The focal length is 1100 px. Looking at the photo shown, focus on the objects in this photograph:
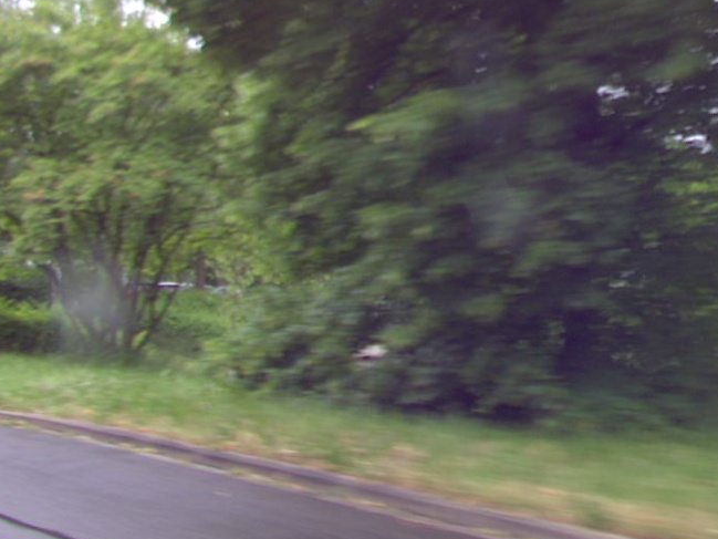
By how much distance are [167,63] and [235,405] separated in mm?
8363

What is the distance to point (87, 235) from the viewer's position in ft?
64.8

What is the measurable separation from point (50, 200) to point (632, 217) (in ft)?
31.1

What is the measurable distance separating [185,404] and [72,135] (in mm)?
7575

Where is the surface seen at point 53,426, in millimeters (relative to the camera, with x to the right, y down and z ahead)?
(-2826, 1457, 11521)

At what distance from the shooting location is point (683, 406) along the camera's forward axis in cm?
886

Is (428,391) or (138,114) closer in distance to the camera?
(428,391)

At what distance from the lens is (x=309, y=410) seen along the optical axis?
1098 cm

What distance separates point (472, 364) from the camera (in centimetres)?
978

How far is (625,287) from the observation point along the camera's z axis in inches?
367

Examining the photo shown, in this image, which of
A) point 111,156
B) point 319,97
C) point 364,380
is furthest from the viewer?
point 111,156

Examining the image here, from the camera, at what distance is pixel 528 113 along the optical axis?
883cm

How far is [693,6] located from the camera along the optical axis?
7.86m

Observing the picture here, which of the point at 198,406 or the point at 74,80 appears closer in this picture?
the point at 198,406

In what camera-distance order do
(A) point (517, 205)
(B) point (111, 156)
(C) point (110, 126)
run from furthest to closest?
(C) point (110, 126) > (B) point (111, 156) > (A) point (517, 205)

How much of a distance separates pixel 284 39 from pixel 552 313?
3.32 metres

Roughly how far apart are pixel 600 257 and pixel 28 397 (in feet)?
22.8

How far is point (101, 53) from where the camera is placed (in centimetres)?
1791

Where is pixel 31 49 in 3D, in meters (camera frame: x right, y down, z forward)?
(-4.59, -3.10, 17.32)

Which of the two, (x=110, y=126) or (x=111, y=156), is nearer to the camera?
(x=111, y=156)

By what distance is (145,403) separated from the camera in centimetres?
1171

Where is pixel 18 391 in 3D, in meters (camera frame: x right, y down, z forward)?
(-3.68, 1.32, 13.54)

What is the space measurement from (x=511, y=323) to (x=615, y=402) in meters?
1.27
